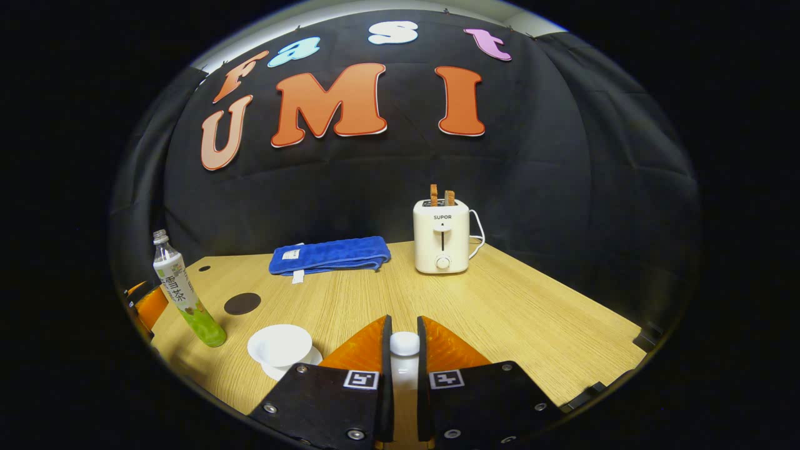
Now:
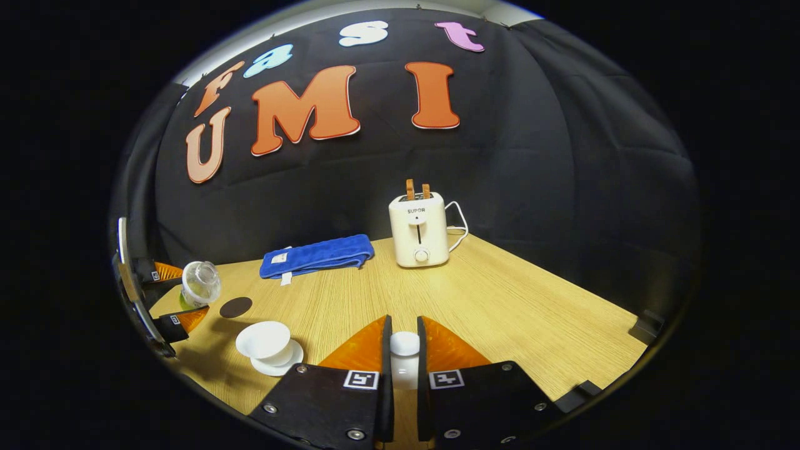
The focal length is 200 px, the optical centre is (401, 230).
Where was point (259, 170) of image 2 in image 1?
[277, 163]
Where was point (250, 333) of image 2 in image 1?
[264, 336]
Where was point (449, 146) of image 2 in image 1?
[472, 154]
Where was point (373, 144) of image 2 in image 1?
[397, 145]
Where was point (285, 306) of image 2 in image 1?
[298, 306]
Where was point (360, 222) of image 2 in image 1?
[377, 223]
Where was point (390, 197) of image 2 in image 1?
[411, 201]
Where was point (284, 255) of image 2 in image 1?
[296, 251]
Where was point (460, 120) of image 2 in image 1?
[485, 129]
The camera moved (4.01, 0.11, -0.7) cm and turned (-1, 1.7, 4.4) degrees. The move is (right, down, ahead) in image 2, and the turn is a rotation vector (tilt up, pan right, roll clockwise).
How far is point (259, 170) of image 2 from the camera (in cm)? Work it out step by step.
Match in image 1: (277, 163)
Lens distortion: too large to triangulate
Depth by eye ≈ 54.5 cm
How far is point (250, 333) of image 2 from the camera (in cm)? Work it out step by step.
Match in image 1: (264, 336)
Lens distortion: too large to triangulate
Depth by eye ≈ 16.7 cm
